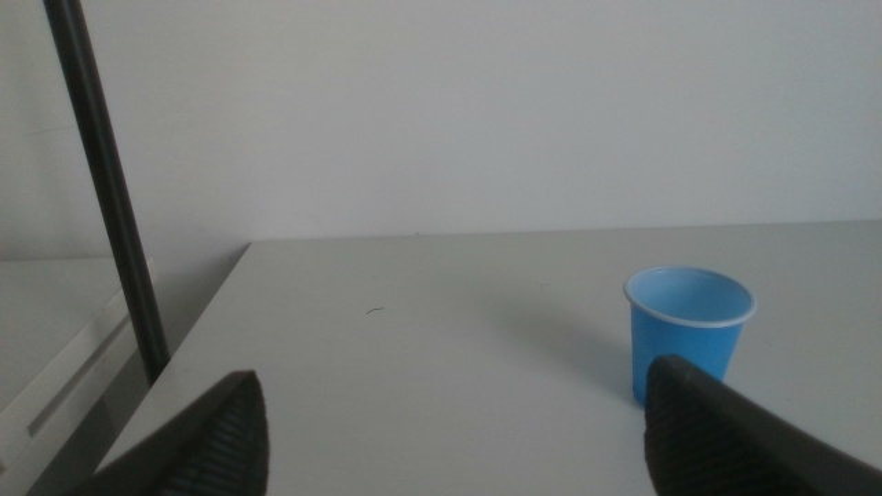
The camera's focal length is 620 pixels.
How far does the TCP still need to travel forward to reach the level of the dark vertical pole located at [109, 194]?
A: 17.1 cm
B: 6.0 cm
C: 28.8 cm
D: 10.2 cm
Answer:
C
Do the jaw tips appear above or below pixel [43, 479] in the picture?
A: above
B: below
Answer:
A
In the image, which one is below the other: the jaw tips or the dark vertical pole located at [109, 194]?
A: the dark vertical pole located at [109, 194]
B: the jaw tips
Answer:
B
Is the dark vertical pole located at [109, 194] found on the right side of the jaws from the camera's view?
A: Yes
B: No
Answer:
B
